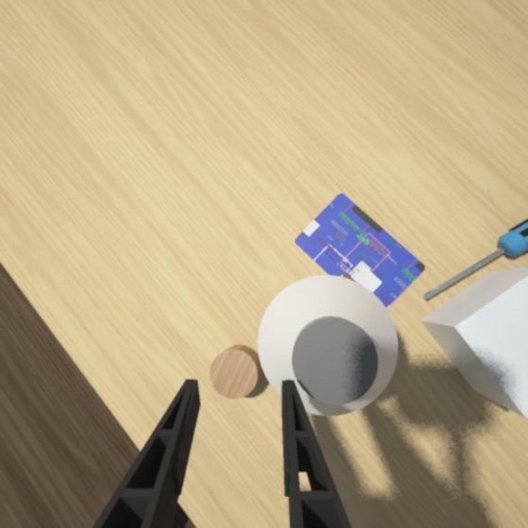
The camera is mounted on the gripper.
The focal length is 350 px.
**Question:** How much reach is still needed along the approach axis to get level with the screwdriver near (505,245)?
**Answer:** Roughly 5.4 in ahead of the tips.

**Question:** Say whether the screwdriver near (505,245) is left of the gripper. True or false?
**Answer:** false

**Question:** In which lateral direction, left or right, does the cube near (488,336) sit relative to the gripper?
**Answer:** Looks like right.

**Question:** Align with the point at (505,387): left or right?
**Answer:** Right!

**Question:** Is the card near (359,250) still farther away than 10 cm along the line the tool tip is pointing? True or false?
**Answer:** true

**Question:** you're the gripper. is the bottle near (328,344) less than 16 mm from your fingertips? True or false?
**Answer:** false

